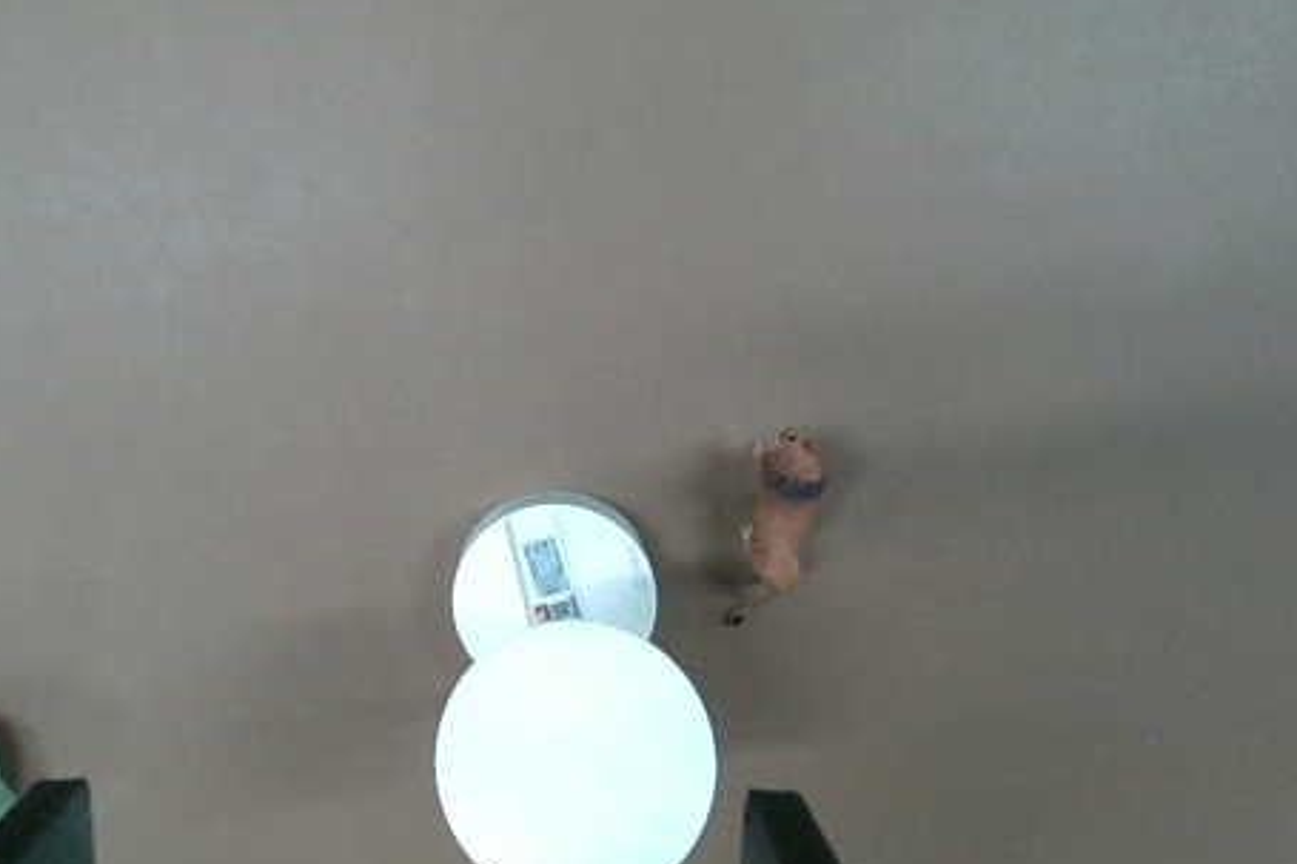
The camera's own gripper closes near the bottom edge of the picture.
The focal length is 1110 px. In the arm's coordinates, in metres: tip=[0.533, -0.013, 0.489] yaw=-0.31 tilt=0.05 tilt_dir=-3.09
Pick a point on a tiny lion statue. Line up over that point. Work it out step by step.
Tiny lion statue: pixel (793, 483)
Spot straight below the gripper: (514, 452)
Gap right in the picture ~ 0.149 m
Gap up in the picture ~ -0.009 m
Picture right, in the arm's axes = (cos(yaw), sin(yaw)) = (cos(-0.31), sin(-0.31)) = (0.952, -0.305)
Picture up, in the arm's axes = (-sin(yaw), cos(yaw)) = (0.305, 0.952)
Move = gap right * picture right + gap up * picture up = 0.149 * (0.952, -0.305) + (-0.009) * (0.305, 0.952) = (0.139, -0.054) m
New position = tip + move = (0.533, -0.013) + (0.139, -0.054) = (0.672, -0.067) m
Distance to move = sqrt(0.139**2 + (-0.054)**2) = 0.149 m
Lined up before the move (within 0.02 m)? 0.149 >= 0.02, so no
